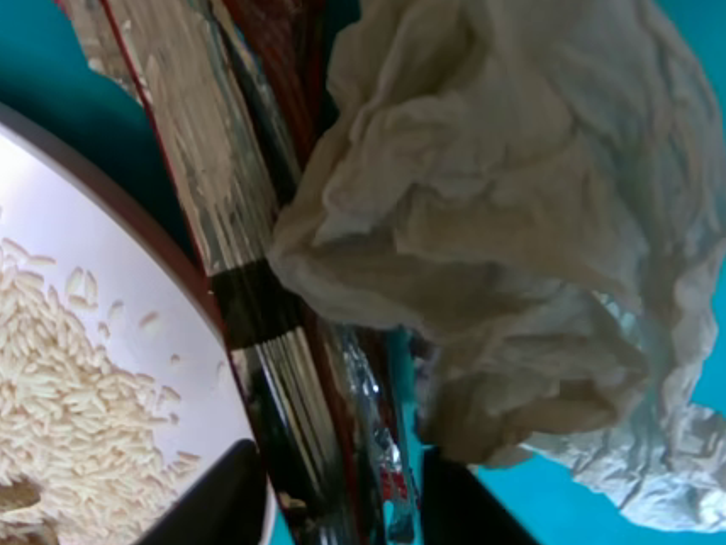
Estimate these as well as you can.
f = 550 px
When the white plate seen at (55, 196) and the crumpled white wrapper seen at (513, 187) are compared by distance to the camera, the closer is the crumpled white wrapper.
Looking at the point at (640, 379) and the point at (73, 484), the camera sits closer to the point at (640, 379).
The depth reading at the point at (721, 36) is 0.095 meters.
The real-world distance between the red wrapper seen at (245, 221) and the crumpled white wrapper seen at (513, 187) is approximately 0.032 meters.
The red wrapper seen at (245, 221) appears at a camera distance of 0.066 meters.
